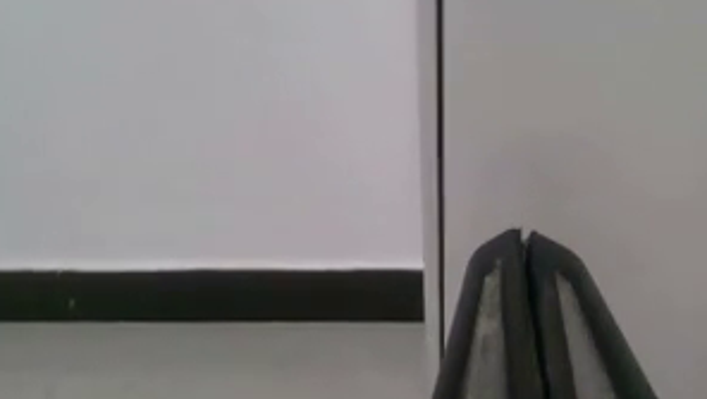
Estimate, in the real 3D scene, the distance from the point at [261, 139] to the point at [189, 113]. Answer: Approximately 5.7cm.
The point at [292, 340]: how much farther than the point at [583, 225]? Answer: By about 36.4cm.
How far does the point at [342, 115] lie from the point of view of this shot? Answer: It's about 63.3cm away.
what's the real distance the point at [658, 118] to the point at [564, 8] Answer: I get 6.9cm.
Distance of the point at [658, 118] from the lens? Answer: About 34.4cm from the camera.
Estimate the real-world distance between the point at [292, 340] and the point at [583, 225]. Answer: Roughly 42.1cm.
